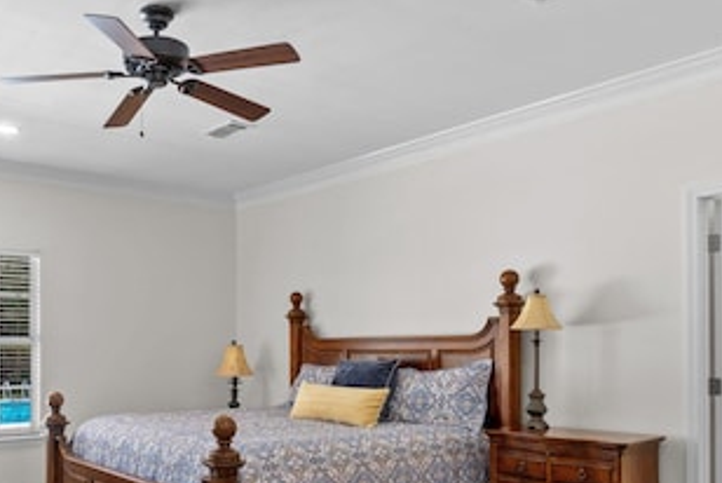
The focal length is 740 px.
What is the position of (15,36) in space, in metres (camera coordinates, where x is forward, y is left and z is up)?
(3.36, 1.61, 0.96)

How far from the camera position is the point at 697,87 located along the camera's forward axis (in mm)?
4366

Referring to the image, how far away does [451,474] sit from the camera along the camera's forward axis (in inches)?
169

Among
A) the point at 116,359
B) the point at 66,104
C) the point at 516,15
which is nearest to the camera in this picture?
the point at 516,15

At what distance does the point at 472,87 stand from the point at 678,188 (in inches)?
47.1

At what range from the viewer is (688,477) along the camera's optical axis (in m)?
4.11

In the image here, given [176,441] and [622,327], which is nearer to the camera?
[176,441]

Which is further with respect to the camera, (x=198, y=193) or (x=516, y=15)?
(x=198, y=193)

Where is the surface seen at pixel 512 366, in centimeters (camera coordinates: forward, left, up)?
(477, -90, -79)

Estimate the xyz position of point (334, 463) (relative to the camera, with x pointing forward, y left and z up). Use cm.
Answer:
(371, 14, -113)

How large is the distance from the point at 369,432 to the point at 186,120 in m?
2.26

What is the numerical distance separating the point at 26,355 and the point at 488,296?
3.55m

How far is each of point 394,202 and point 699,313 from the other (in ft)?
7.31

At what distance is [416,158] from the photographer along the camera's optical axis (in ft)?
18.5

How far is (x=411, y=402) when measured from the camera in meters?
4.96

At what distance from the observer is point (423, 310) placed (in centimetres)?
546

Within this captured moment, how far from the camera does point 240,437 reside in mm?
3850

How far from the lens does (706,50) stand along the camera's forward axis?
4.18 meters

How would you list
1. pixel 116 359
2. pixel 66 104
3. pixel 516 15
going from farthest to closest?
pixel 116 359, pixel 66 104, pixel 516 15

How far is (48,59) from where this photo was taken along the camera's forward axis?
3.66 metres

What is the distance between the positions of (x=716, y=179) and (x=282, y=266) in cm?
343

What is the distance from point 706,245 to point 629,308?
0.48 meters

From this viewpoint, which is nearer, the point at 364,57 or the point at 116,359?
the point at 364,57
